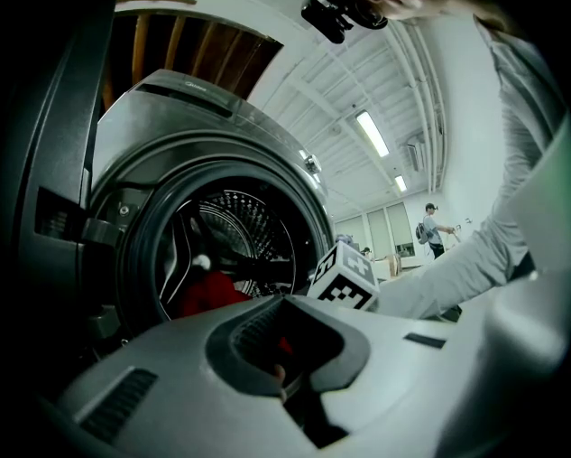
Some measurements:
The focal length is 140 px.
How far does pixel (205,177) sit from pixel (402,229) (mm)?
5902
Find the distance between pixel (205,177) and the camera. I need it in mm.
167
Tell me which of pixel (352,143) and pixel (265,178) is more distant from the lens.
pixel (352,143)
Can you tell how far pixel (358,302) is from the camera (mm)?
134
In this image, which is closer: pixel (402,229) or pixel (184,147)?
pixel (184,147)
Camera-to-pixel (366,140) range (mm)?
2106
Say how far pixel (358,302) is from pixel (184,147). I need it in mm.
295
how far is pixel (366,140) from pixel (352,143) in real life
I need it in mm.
286
